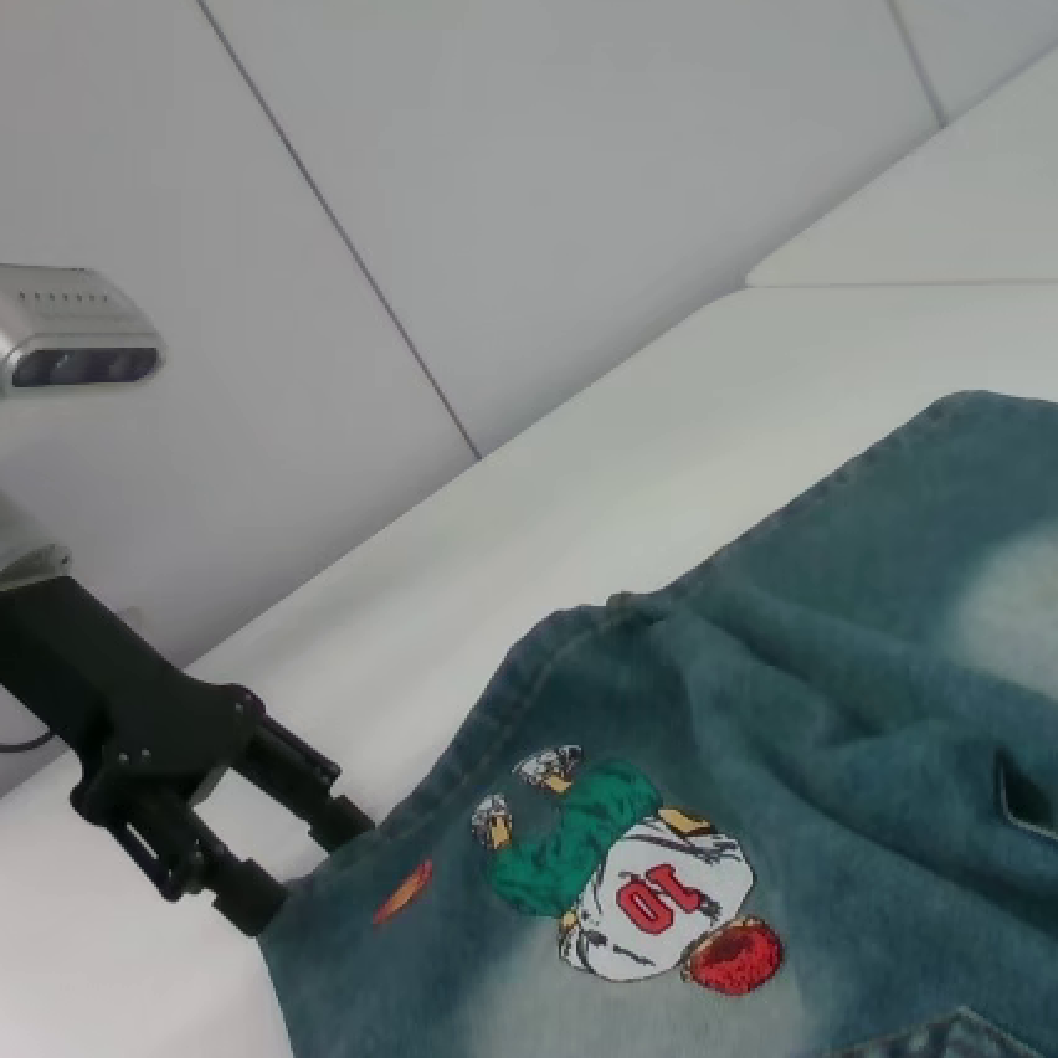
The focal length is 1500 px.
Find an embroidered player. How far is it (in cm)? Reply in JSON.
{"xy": [644, 882], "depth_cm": 44.5}
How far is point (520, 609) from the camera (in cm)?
67.5
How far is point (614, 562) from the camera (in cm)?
66.6
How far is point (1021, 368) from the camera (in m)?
0.631
